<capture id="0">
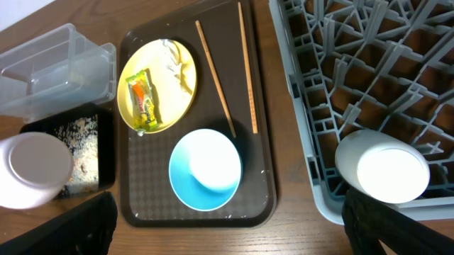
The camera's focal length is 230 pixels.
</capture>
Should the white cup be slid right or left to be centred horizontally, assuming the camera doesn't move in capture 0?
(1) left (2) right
1
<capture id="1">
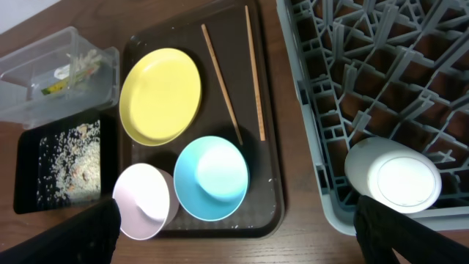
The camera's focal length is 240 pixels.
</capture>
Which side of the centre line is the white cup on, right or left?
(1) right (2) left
1
